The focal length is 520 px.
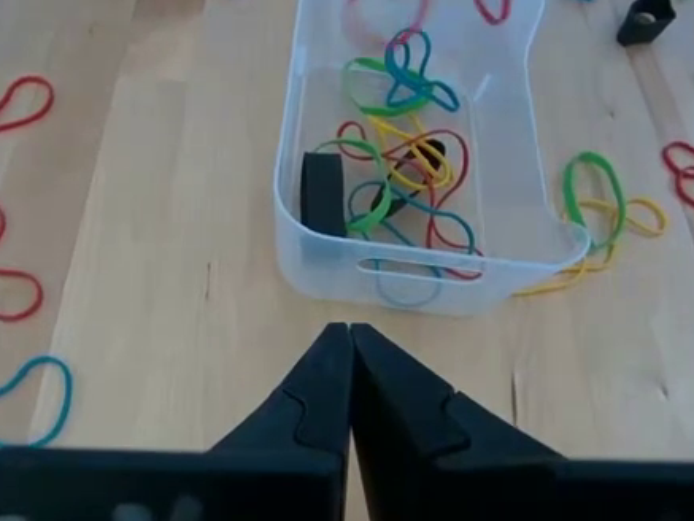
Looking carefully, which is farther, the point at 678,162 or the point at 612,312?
the point at 678,162

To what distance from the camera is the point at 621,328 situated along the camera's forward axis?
12.26 inches

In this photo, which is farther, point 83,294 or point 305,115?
point 305,115

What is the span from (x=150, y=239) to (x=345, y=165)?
12.6cm

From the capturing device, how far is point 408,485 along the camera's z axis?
2.69 inches

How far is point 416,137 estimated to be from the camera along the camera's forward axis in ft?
1.033

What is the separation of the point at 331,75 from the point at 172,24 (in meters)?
0.118

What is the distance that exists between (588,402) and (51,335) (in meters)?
0.279

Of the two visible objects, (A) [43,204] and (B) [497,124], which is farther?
(B) [497,124]

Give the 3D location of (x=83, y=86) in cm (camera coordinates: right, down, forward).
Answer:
(-16.9, -11.2, 31.1)

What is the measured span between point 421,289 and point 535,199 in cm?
12.8

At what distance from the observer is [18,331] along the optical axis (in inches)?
9.35

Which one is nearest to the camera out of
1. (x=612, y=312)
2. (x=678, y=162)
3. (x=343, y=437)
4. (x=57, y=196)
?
(x=343, y=437)

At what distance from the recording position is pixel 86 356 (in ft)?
0.786

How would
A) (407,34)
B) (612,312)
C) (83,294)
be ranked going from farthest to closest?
(407,34) > (612,312) > (83,294)

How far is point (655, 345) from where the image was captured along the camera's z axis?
1.020 feet

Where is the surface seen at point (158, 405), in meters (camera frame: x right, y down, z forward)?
(-0.091, 0.070, 0.237)

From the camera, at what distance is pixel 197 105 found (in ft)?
1.055

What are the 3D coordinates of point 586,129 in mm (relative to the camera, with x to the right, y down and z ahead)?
(167, -92, 381)

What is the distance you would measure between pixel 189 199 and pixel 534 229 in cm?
21.0

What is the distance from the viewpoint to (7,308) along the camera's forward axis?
0.241 metres

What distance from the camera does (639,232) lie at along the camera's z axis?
347 millimetres

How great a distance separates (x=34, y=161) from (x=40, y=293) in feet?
0.280
